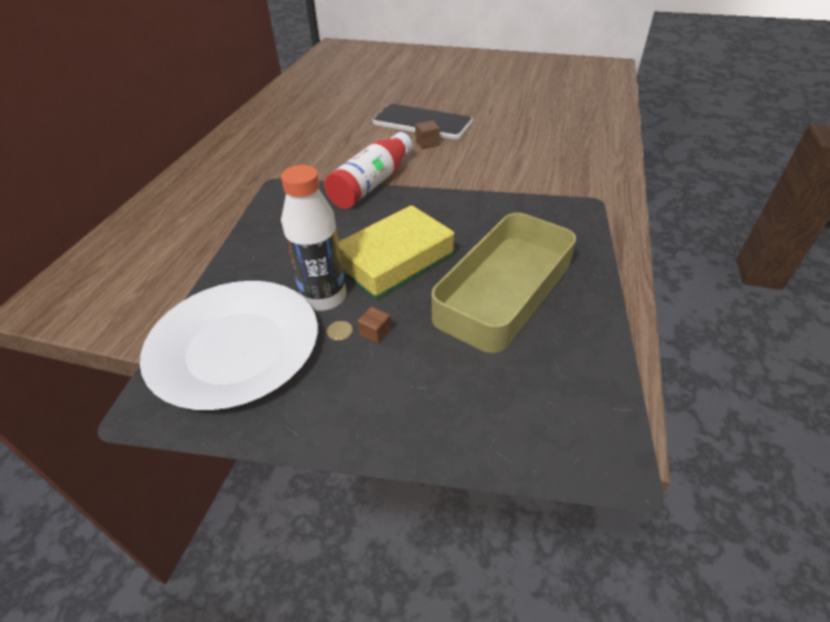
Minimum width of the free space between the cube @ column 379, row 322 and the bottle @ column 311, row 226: 0.044 metres
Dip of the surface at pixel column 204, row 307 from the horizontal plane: 19°
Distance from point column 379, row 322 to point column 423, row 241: 0.114 metres
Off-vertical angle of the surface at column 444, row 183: 90°
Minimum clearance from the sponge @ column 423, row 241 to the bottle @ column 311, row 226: 0.011 metres
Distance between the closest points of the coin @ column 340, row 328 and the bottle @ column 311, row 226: 0.022 metres
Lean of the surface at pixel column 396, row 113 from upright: 90°
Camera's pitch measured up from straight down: 45°
